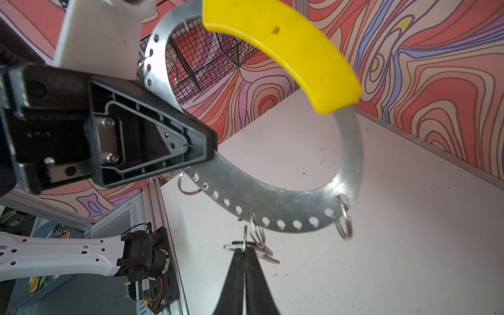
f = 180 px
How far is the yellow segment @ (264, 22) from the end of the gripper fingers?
From the end effector fingertips to the yellow segment @ (264, 22) it is 0.105 m.
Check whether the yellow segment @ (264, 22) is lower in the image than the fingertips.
No.
